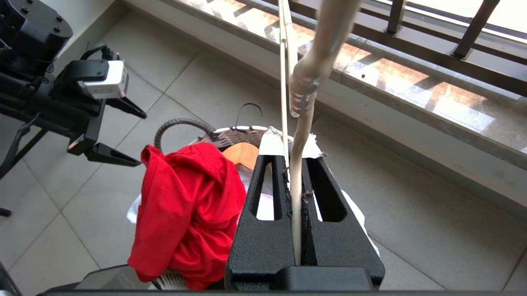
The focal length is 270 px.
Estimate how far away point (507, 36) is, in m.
0.468
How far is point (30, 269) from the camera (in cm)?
97.0
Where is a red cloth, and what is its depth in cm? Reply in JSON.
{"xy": [192, 191], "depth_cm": 41.4}
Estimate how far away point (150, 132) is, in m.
1.056
